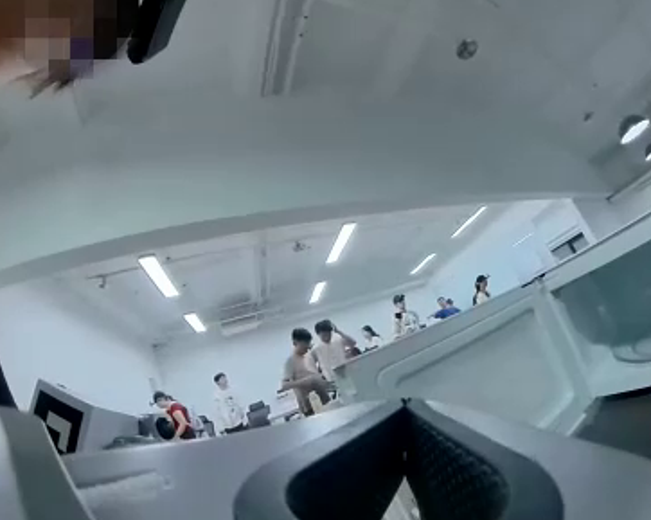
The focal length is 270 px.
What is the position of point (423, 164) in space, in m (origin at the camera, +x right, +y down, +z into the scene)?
(0.912, -0.947, 2.450)

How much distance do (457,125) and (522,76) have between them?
1090mm

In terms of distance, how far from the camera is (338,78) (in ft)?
8.217

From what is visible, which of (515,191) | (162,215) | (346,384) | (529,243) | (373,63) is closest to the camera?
(346,384)

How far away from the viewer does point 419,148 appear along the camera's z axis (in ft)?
8.251

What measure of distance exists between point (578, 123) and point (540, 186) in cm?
158.5

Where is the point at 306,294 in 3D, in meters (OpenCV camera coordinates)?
(-0.400, 0.704, 5.767)

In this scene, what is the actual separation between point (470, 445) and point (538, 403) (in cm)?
36.8

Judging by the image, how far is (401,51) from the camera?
2.290 metres

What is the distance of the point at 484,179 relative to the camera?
263.8cm

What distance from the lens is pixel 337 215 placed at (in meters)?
2.227

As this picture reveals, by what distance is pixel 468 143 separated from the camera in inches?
107.52

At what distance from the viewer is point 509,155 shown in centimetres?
287.2

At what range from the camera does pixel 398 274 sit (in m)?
5.652

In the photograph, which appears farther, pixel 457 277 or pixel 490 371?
pixel 457 277

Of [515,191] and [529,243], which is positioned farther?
[529,243]

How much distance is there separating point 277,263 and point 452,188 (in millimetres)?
3098

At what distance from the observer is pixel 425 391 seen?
27.1cm

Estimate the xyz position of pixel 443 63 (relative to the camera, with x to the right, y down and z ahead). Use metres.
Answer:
(1.127, -2.160, 2.390)

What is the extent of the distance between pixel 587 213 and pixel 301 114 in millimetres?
5190

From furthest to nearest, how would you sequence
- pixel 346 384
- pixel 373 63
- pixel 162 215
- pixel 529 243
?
pixel 529 243 > pixel 373 63 > pixel 162 215 > pixel 346 384

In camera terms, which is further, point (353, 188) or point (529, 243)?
point (529, 243)

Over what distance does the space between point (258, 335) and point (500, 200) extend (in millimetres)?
5017
